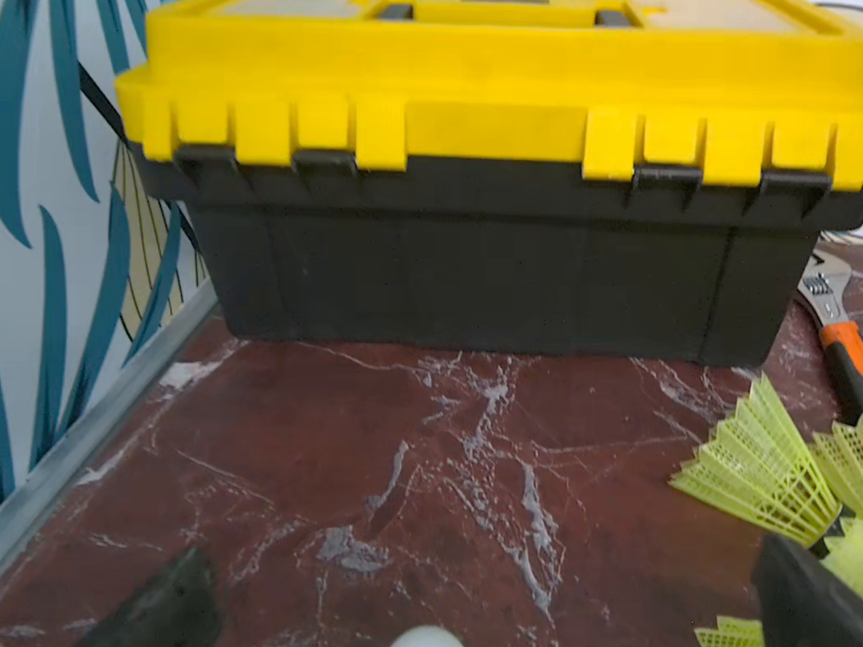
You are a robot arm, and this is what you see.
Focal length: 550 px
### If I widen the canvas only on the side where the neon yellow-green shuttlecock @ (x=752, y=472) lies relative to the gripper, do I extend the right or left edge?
right

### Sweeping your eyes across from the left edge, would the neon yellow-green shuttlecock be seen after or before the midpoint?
after

